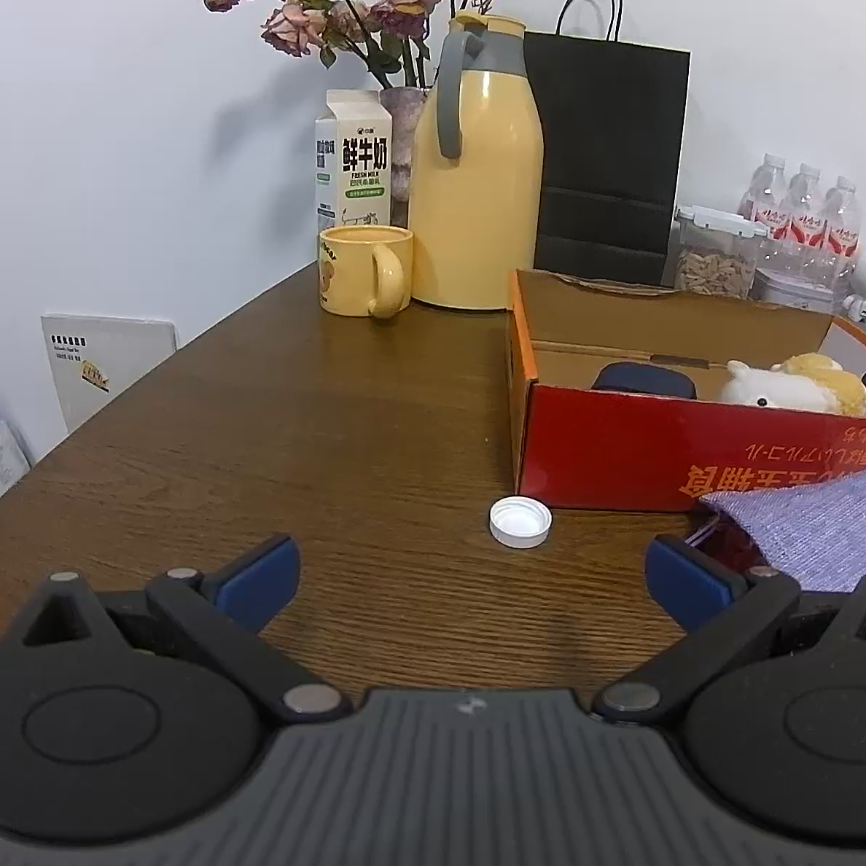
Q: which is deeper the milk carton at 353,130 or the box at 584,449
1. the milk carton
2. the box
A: 1
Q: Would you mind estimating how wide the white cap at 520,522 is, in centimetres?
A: 3.0 cm
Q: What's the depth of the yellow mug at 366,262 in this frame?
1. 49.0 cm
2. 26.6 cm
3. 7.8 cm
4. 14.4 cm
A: 1
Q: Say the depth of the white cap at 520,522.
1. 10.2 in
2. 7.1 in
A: 1
